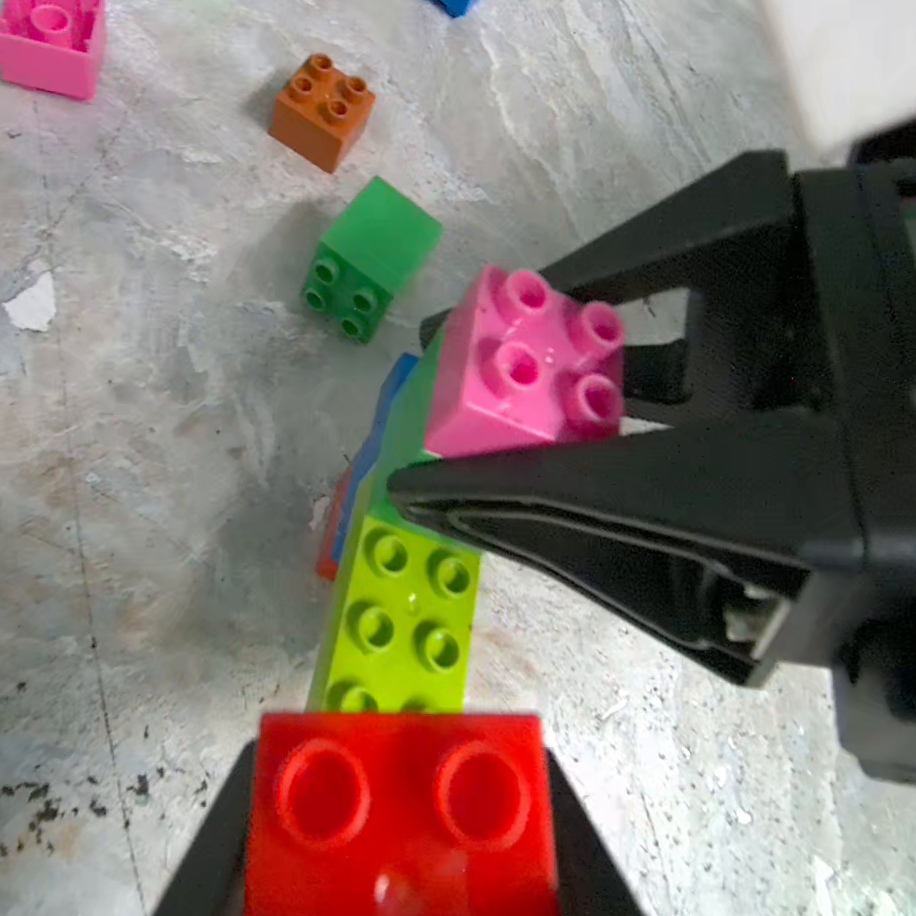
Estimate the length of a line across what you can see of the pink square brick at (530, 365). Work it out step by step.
Actual size ≈ 3.0 cm
Edge pixels: (521, 446), (541, 276)
Size in the image = √((541 − 521)² + (446 − 276)²) = 171 px
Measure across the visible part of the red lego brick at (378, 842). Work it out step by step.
Actual size ≈ 3.1 cm
Edge pixels: (248, 842), (553, 842)
Size in the image = 553 − 248 = 305 px
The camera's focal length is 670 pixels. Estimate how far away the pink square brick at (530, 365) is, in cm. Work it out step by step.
Distance = focal length × actual size / size in the image = 670 × 3.0 / 171 = 11.8 cm
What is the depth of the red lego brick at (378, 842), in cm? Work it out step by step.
Distance = focal length × actual size / size in the image = 670 × 3.1 / 305 = 6.8 cm
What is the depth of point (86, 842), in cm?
16.7
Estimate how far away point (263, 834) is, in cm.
6.8
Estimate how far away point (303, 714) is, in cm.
7.3
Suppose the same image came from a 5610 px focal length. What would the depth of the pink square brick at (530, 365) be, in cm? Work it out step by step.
Distance = focal length × actual size / size in the image = 5610 × 3.0 / 171 = 98.4 cm
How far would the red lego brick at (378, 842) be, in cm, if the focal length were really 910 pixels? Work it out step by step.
Distance = focal length × actual size / size in the image = 910 × 3.1 / 305 = 9.2 cm
